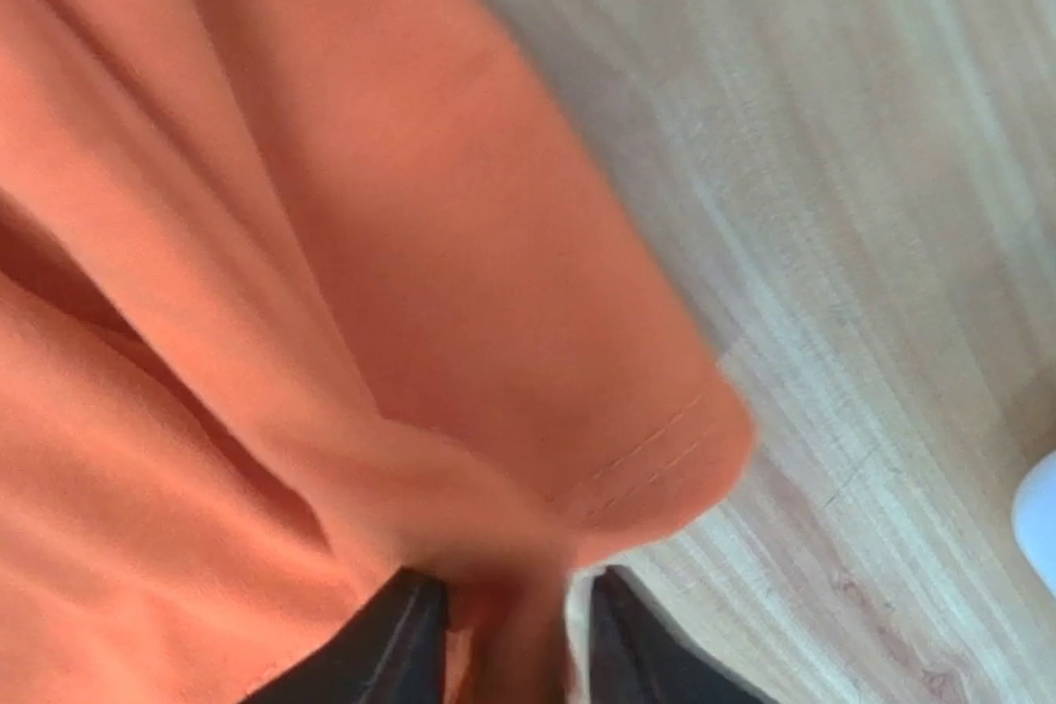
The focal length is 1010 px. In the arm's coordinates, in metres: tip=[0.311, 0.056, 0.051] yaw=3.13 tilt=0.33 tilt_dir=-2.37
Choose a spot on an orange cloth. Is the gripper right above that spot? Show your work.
Orange cloth: at (107, 312)
Spot straight below the gripper: (509, 578)
Offset right in the picture ~ -0.052 m
Offset up in the picture ~ 0.033 m
Picture right, in the arm's axes = (cos(yaw), sin(yaw)) = (cos(3.13), sin(3.13)) = (-1.000, 0.012)
Picture up, in the arm's axes = (-sin(yaw), cos(yaw)) = (-0.012, -1.000)
Move = offset right * picture right + offset up * picture up = -0.052 * (-1.000, 0.012) + 0.033 * (-0.012, -1.000) = (0.052, -0.034) m
Target = tip + move = (0.311, 0.056) + (0.052, -0.034) = (0.363, 0.022) m
Length of the move = sqrt(0.052**2 + (-0.034)**2) = 0.062 m
Lined up (within 0.02 m)? 0.062 >= 0.02, so no
